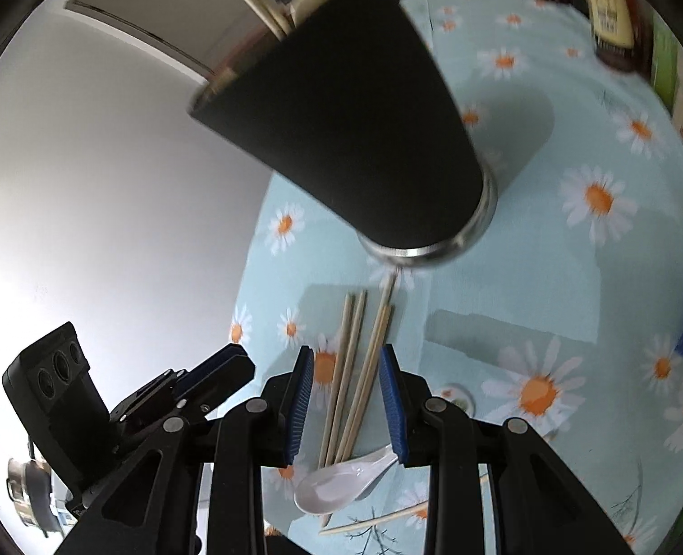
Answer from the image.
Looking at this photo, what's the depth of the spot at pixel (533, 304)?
0.135 m

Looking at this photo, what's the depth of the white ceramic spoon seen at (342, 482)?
0.162 m

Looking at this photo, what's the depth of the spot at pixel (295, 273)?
0.262 m

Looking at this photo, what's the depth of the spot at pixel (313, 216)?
0.271 m

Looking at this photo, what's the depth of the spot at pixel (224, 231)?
1.394 m

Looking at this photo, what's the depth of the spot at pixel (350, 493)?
0.153 m

